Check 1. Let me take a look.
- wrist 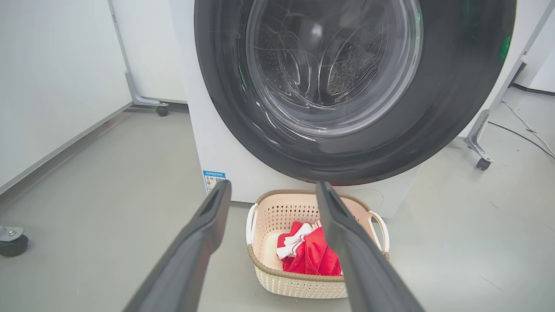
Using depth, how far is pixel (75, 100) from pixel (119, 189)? 0.423 metres
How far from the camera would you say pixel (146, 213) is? 0.620 metres
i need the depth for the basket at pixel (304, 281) 0.362 metres
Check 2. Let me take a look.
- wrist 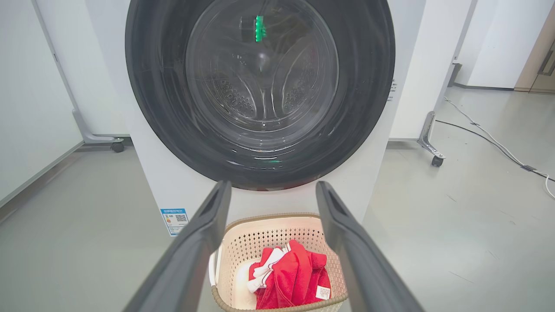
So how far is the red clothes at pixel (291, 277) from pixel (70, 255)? 0.628 metres
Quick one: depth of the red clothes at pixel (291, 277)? 0.414 metres
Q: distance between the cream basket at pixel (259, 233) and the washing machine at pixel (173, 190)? 0.240 metres
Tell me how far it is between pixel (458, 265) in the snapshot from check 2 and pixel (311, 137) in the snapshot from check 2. 0.542 metres
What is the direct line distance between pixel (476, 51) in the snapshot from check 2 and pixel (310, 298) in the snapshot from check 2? 3.516 metres
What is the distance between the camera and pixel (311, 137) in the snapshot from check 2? 0.471 metres
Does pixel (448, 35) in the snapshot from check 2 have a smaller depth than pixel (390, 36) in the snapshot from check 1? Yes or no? no
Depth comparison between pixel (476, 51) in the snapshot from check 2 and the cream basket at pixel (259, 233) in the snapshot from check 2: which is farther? pixel (476, 51) in the snapshot from check 2
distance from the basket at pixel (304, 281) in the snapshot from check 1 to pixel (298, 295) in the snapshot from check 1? 0.073 metres
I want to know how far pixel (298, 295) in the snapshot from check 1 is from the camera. 0.409 metres
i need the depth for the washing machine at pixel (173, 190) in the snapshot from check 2 0.525 metres
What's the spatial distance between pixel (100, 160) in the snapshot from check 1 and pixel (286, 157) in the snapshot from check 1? 0.788 metres
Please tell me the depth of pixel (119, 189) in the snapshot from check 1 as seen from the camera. 0.694 metres
